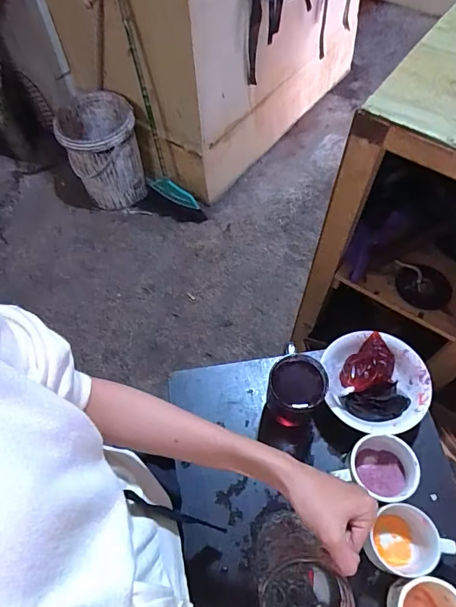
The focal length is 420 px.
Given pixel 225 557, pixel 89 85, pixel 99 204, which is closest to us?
pixel 225 557

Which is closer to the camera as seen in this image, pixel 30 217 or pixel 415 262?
pixel 415 262

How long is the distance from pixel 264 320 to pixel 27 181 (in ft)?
3.787

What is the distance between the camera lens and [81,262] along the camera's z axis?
161.4cm

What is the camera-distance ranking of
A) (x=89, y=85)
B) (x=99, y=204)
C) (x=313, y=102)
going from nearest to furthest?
(x=89, y=85) → (x=99, y=204) → (x=313, y=102)

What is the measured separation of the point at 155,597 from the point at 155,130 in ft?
4.696

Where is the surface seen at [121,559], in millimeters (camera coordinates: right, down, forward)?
(-82, 197, 314)

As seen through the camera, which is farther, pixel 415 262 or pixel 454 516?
pixel 415 262

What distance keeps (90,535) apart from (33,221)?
1602 millimetres

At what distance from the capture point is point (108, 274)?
1577 millimetres

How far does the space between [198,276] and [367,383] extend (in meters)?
1.037

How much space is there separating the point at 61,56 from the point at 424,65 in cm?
132.0

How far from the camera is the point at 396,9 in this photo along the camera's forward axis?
2.178 m

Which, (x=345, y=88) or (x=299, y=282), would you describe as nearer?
(x=299, y=282)

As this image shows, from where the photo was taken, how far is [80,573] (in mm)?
285

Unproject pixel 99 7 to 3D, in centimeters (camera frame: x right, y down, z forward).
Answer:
(-36.8, -84.5, 122.6)

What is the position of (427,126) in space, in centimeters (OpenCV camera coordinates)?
(23.8, -21.1, 52.1)

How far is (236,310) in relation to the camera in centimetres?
148.8

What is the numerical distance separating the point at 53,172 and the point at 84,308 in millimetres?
741

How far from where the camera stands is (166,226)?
1.673 m

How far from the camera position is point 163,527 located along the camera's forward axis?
42.9 centimetres

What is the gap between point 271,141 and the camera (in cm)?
196.7

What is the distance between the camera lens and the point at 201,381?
0.685 metres
